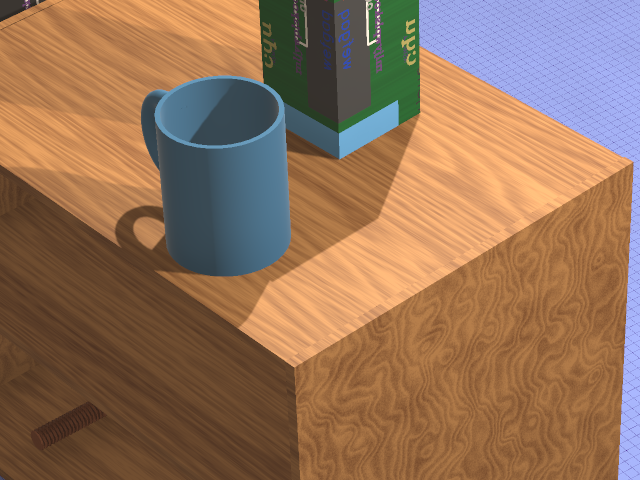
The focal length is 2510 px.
Of the two, the point at <441, 424> and the point at <21, 478>, the farther is the point at <21, 478>.
Of the two, the mug near <221, 184> and the point at <433, 33>, the farther is the point at <433, 33>.
Measured from the camera, the point at <320, 111> is 1.54 m away.
As the crow flies, the mug near <221, 184> to the point at <21, 478> is 0.42 m.
The point at <255, 357> appears at a camera distance of 1.63 m.
In the real scene, the point at <441, 424> and the point at <56, 367> are separated by 0.27 m, point to point.
